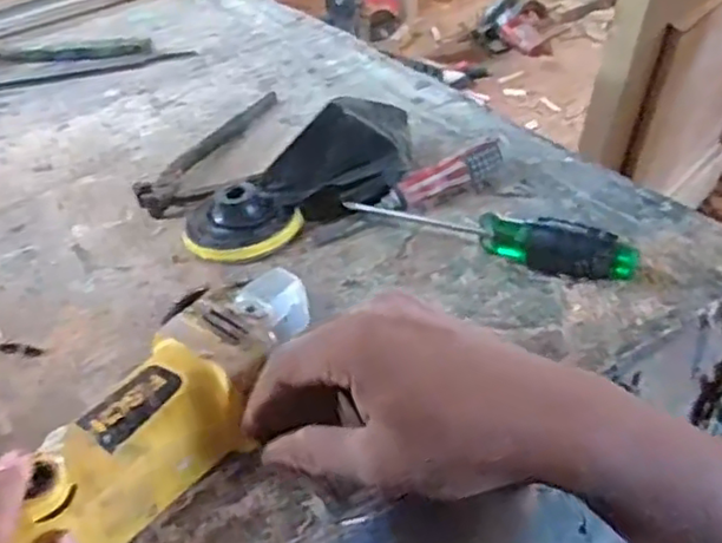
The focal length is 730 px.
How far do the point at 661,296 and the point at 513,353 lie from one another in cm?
19.0

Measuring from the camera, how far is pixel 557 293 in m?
0.473

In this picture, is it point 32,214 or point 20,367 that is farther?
point 32,214

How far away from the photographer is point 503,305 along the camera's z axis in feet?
1.542

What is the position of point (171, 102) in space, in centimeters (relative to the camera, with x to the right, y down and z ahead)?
(-21.0, -18.8, 80.8)

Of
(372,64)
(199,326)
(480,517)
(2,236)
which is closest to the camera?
(199,326)

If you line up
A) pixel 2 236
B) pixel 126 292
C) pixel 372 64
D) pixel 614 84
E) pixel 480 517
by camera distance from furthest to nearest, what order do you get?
pixel 614 84
pixel 372 64
pixel 2 236
pixel 126 292
pixel 480 517

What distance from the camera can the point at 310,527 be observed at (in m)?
0.362

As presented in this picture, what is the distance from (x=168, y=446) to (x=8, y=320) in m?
0.246

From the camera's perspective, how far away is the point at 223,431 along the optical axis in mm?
362

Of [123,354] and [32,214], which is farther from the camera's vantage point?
[32,214]

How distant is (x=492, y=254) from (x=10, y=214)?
431 mm

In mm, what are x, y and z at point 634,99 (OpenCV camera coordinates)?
(388, -244, 1033)

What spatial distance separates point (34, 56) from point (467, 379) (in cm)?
87.3

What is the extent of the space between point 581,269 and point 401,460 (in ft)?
0.731

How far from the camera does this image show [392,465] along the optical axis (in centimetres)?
30.4

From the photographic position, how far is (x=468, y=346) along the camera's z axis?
0.308 meters

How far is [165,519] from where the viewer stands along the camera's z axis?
14.90 inches

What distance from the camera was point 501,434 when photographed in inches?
11.90

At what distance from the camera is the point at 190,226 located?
57.0 centimetres

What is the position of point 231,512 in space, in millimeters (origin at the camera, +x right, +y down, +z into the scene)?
(-66, 123, 372)

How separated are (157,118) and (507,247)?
450 millimetres
